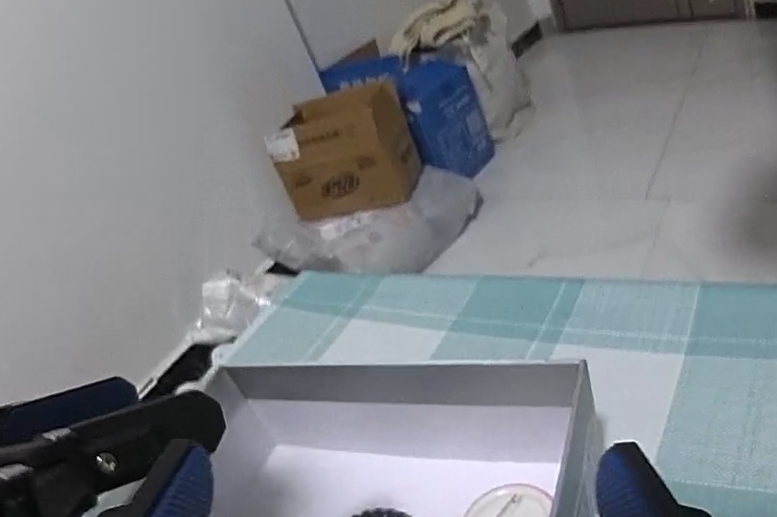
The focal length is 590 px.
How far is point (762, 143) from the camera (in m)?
1.152
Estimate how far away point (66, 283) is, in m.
0.927
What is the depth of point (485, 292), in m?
0.364
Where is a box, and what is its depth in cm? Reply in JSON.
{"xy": [346, 154], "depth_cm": 115.5}
